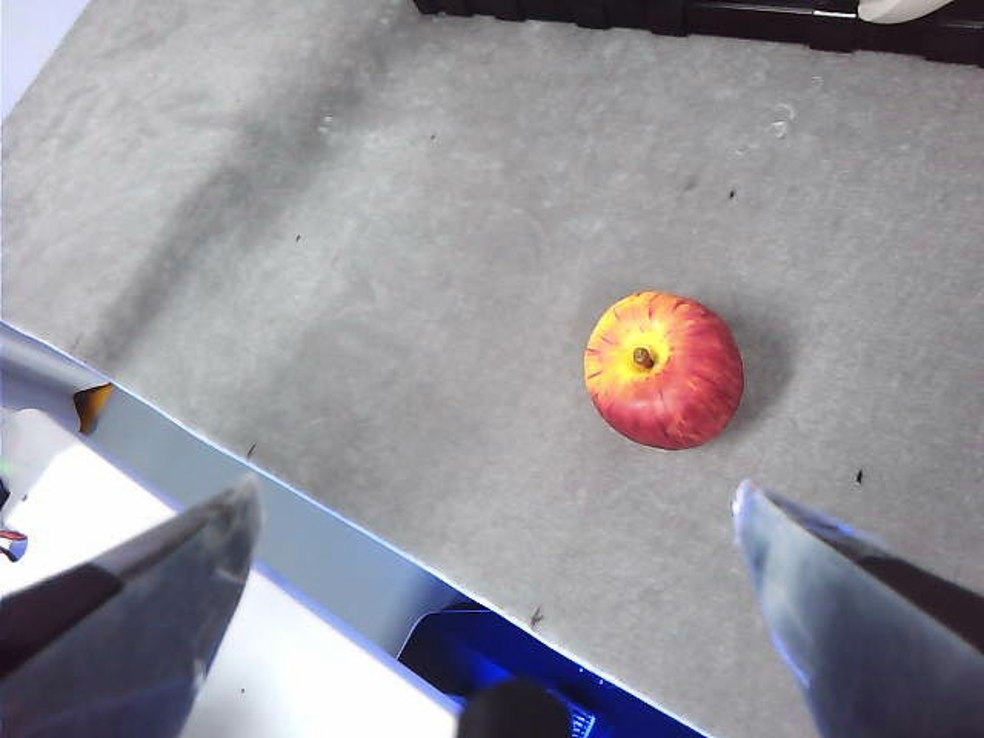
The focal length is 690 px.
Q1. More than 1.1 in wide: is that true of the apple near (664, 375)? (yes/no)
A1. yes

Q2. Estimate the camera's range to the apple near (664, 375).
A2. about 11.8 in

